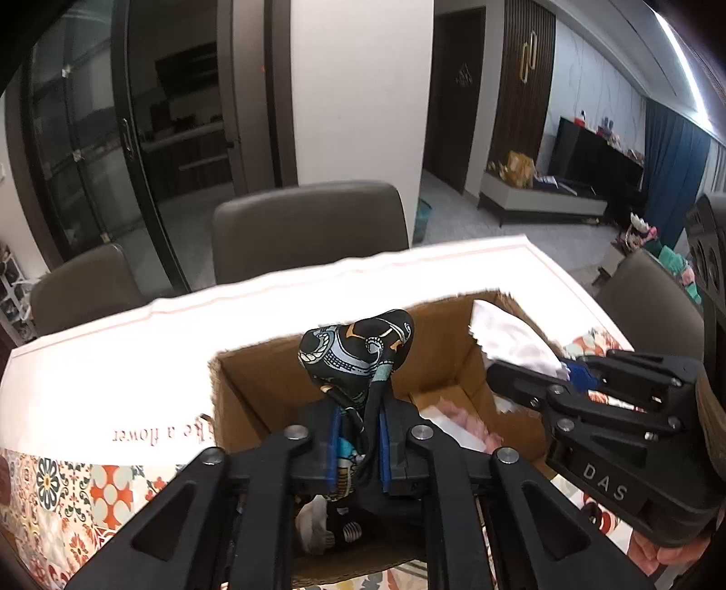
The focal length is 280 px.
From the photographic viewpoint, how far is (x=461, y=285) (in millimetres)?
453

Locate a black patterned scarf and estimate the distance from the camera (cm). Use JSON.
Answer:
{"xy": [358, 347], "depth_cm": 9.5}

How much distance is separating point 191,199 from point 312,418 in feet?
10.96

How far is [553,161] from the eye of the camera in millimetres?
2030

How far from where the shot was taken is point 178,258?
1783 mm

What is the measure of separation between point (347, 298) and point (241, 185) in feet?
4.00

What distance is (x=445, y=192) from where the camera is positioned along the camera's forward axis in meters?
2.63

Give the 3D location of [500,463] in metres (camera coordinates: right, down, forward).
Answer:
(0.038, 0.042, 0.060)

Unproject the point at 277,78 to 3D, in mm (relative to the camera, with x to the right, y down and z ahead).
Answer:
(-315, -880, 760)

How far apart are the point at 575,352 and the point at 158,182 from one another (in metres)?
3.61

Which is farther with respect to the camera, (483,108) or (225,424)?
(483,108)

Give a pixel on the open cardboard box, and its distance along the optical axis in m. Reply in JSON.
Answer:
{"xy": [254, 385], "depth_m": 0.194}

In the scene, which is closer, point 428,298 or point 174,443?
point 174,443

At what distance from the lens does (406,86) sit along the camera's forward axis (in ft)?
2.96

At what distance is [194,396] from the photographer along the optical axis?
297mm

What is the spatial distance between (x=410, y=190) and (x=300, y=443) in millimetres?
1402

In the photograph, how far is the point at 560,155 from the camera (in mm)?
1980

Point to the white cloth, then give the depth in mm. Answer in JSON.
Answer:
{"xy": [513, 337], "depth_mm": 141}

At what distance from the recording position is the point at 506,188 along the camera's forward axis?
1.89m

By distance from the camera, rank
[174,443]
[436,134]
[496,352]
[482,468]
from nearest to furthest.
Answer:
[482,468] → [496,352] → [174,443] → [436,134]
